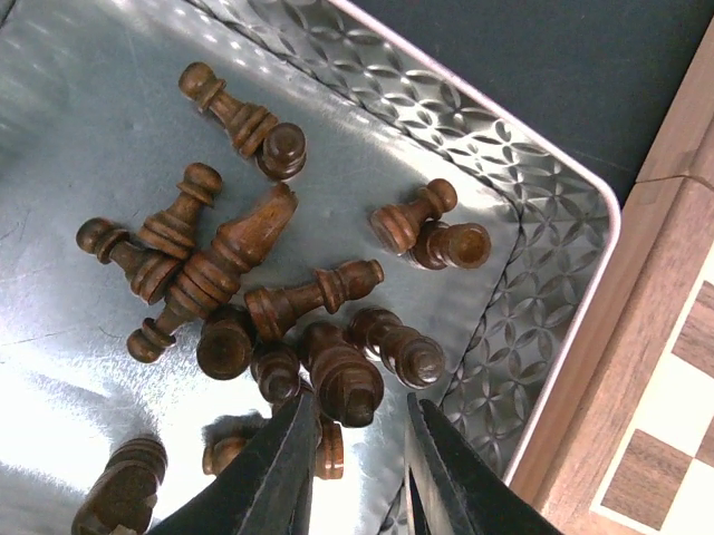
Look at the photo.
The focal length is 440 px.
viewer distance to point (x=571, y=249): 12.9 cm.
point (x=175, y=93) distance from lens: 13.0 cm.
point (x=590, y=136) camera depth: 17.0 cm.
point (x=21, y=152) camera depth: 12.2 cm.
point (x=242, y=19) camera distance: 12.5 cm.
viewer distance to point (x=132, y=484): 11.2 cm.
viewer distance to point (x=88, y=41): 12.4 cm.
